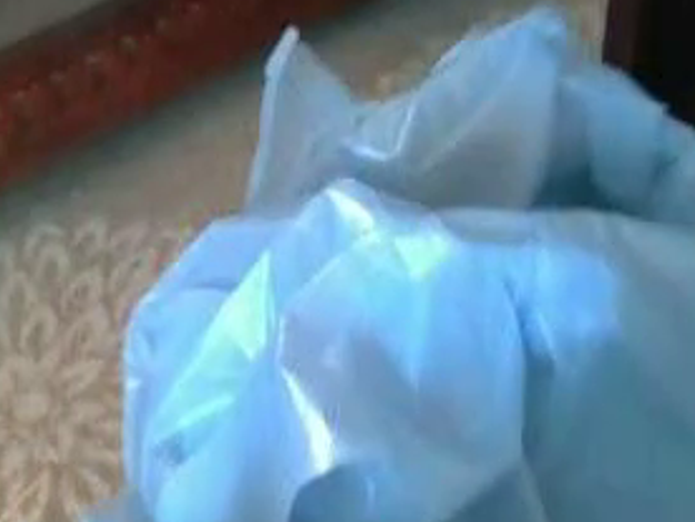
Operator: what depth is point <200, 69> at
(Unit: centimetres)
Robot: 84.6 cm
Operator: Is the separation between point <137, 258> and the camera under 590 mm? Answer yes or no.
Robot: no
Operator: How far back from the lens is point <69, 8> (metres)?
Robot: 0.745 m
